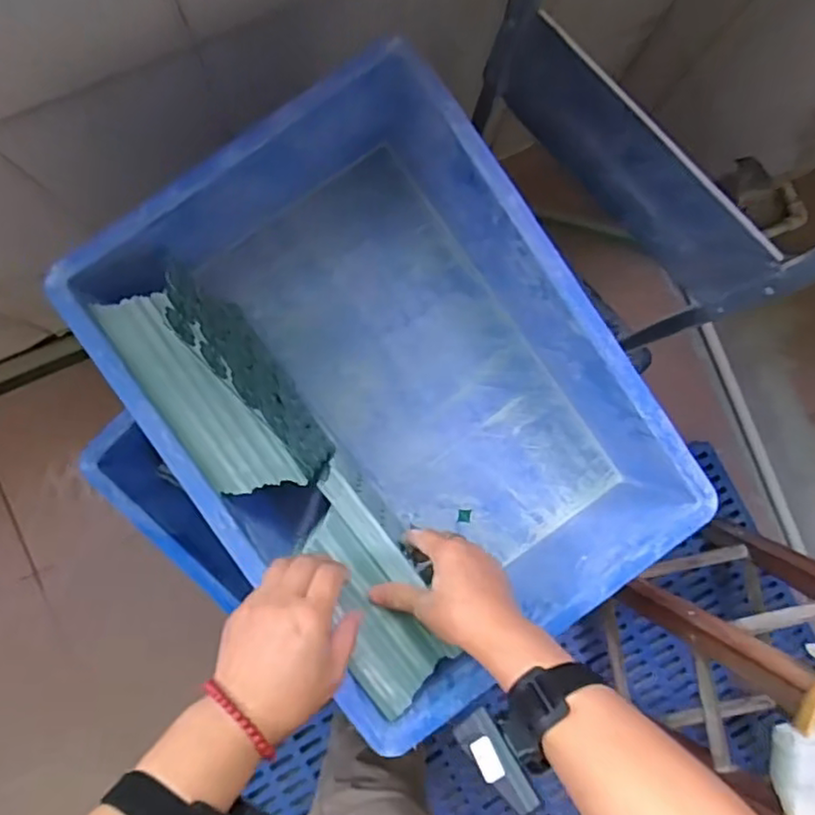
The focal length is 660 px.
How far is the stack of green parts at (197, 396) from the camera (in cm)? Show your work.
Endpoints: (167, 271), (317, 482)
True size ≈ 22.5 cm
Apparent size = √((317 − 167)² + (482 − 271)²) = 259 px
Distance = focal length × true size ÷ apparent size = 660 × 22.5 ÷ 259 = 57.3 cm
